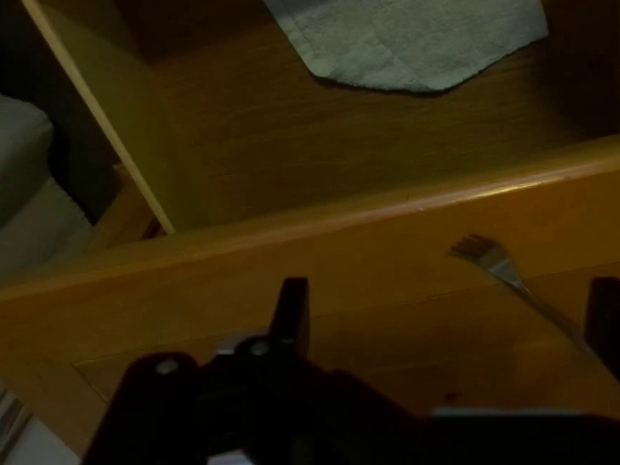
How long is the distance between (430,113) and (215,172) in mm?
264

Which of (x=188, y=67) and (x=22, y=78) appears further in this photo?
(x=22, y=78)

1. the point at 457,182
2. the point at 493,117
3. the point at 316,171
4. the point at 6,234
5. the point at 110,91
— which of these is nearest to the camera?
the point at 457,182

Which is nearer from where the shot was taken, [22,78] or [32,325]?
[32,325]

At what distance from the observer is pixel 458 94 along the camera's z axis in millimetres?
547

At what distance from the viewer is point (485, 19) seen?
49.8cm

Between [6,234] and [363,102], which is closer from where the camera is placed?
[363,102]

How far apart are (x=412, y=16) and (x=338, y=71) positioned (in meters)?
0.09

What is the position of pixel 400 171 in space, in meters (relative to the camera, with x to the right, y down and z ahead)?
(0.108, -0.072, 0.610)

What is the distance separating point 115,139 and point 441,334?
346 millimetres

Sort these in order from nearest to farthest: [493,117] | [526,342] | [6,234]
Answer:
1. [526,342]
2. [493,117]
3. [6,234]

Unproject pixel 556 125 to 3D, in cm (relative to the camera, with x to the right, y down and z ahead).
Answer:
(27.3, -11.9, 55.4)

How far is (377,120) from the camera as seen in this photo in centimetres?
57.5

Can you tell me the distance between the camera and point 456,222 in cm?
35.2

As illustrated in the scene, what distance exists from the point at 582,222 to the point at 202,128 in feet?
1.38

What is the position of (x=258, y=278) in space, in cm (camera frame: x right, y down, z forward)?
(-3.8, 3.5, 39.8)

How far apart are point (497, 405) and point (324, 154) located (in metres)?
0.33

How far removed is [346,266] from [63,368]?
27.9cm

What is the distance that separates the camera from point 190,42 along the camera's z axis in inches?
21.65

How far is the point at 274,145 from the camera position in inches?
23.87

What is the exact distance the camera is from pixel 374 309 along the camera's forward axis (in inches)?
16.09

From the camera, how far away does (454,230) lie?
355 mm

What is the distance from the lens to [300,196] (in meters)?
0.65
